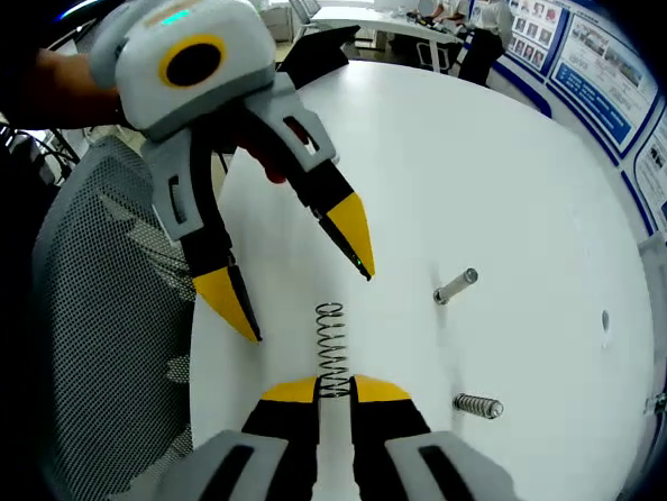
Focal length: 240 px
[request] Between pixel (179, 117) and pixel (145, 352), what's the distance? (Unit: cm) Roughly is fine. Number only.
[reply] 21
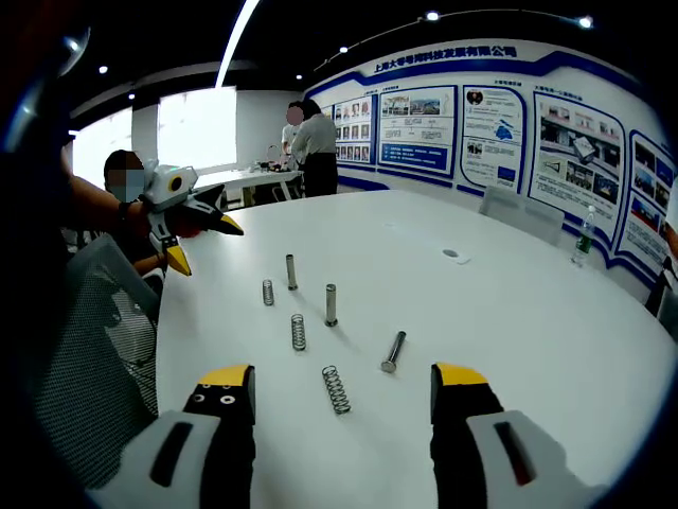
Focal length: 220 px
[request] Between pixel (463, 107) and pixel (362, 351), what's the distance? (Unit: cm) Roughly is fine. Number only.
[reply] 237
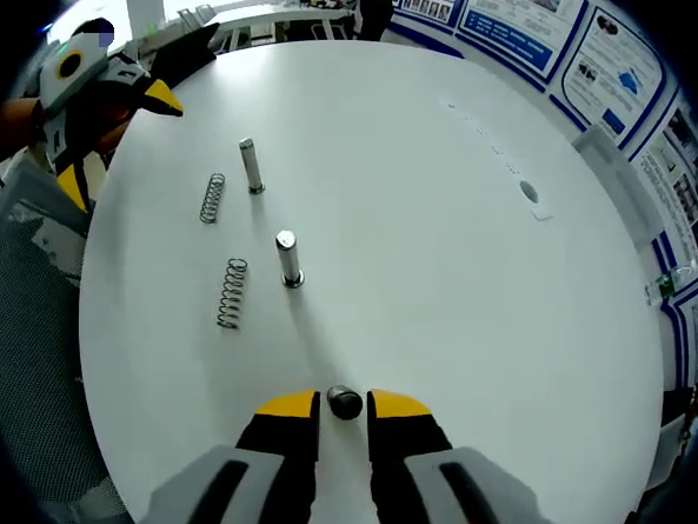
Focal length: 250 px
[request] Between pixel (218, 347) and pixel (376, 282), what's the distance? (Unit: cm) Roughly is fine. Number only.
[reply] 13
